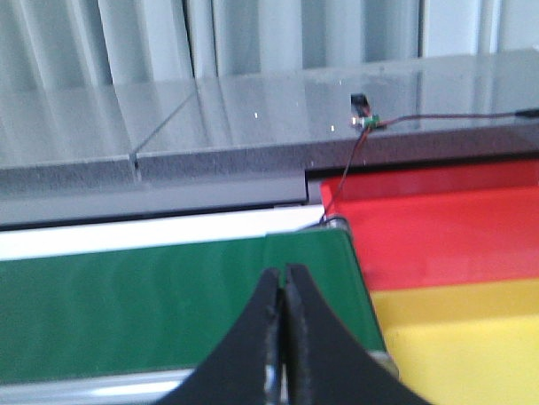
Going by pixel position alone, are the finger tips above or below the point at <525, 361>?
above
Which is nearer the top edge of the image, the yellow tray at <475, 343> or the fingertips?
the fingertips
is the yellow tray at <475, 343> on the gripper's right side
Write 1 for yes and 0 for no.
1
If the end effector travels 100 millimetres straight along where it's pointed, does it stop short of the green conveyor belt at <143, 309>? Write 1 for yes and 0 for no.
1
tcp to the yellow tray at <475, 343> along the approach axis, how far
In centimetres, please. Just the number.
18.4
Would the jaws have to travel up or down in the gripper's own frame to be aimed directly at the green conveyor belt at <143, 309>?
down
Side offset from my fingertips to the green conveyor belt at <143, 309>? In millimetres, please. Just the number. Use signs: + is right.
-105
